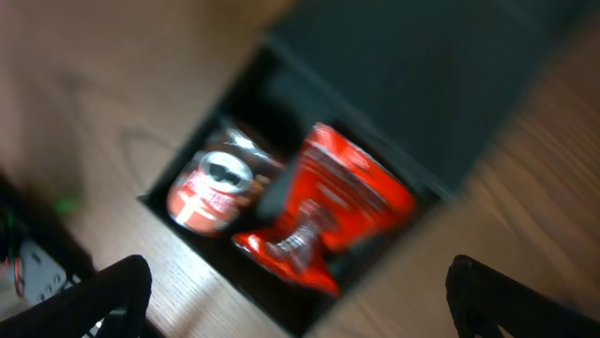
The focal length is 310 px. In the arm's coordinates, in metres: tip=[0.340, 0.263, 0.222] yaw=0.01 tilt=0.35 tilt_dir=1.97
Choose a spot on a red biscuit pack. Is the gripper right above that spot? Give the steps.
Red biscuit pack: pixel (349, 201)
Going straight down, the gripper lands at: (326, 182)
Gap right in the picture ≈ 0.021 m
Gap up in the picture ≈ -0.017 m
Picture right, in the arm's axes = (cos(yaw), sin(yaw)) = (cos(0.01), sin(0.01)) = (1.000, 0.010)
Picture up, in the arm's axes = (-sin(yaw), cos(yaw)) = (-0.010, 1.000)
Move = gap right × picture right + gap up × picture up = 0.021 × (1.000, 0.010) + (-0.017) × (-0.010, 1.000) = (0.021, -0.017) m
New position = tip + move = (0.340, 0.263) + (0.021, -0.017) = (0.361, 0.246) m
Distance to move = √(0.021² + (-0.017)²) = 0.027 m
Lined up (within 0.02 m)? 0.027 ≥ 0.02, so no
